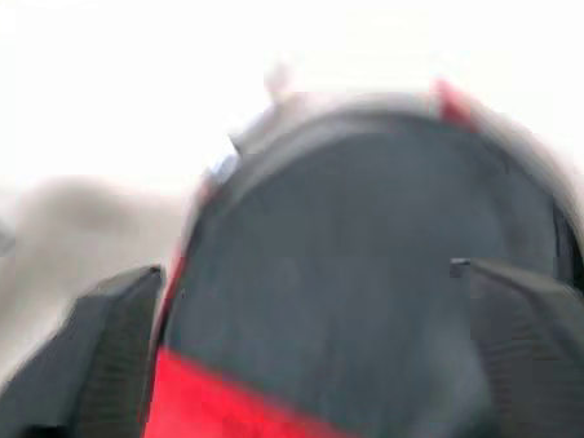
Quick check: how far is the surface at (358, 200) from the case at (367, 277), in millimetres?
about 39 millimetres

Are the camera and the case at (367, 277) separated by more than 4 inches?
yes

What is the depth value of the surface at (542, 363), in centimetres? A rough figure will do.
about 8 centimetres

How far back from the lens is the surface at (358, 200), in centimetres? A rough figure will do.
about 24 centimetres

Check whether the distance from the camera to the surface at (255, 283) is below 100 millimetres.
no

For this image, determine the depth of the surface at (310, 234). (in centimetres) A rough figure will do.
about 24 centimetres

